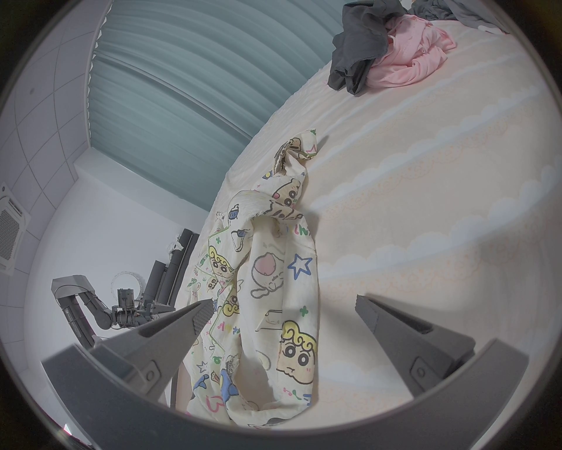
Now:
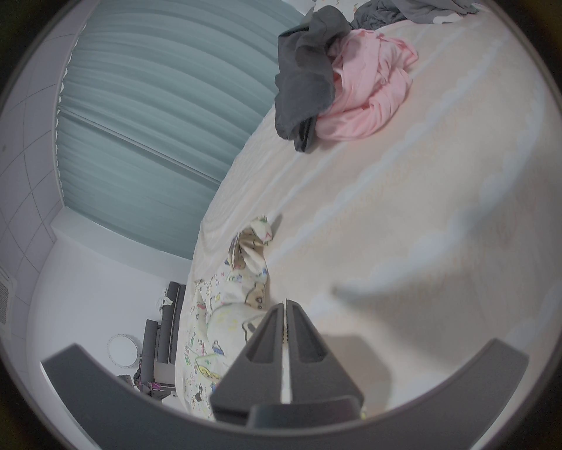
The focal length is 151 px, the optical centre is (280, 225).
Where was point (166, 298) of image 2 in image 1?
[178, 244]
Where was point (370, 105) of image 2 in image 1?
[412, 64]
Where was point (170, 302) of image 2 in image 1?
[181, 248]
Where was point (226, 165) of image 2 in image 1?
[261, 121]
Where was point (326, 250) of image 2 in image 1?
[370, 145]
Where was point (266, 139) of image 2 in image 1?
[313, 93]
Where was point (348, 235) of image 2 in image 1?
[389, 133]
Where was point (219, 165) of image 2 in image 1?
[254, 121]
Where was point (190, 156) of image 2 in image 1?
[227, 108]
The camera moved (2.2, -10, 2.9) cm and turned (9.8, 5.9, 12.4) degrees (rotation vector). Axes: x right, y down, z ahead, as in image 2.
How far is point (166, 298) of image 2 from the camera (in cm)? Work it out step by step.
Match in image 1: (178, 244)
Lens distortion: too large to triangulate
Depth by eye ≈ 175.3 cm
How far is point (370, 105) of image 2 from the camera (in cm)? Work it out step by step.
Match in image 1: (412, 64)
Lens distortion: too large to triangulate
Depth by eye ≈ 11.5 cm
